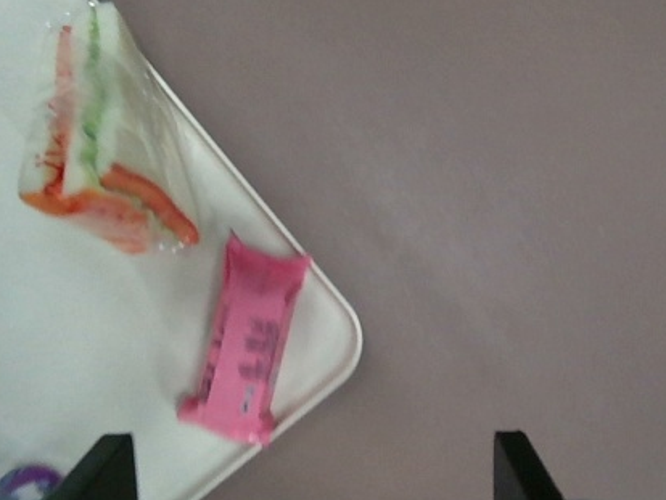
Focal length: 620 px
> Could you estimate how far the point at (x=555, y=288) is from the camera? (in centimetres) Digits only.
41.0
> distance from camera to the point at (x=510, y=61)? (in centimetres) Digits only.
39.7
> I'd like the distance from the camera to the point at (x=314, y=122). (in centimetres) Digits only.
39.5
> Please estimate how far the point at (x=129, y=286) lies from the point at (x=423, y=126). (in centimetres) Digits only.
21.4
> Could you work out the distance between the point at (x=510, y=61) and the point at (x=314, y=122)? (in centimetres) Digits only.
13.5
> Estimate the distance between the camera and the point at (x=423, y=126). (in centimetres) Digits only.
39.8
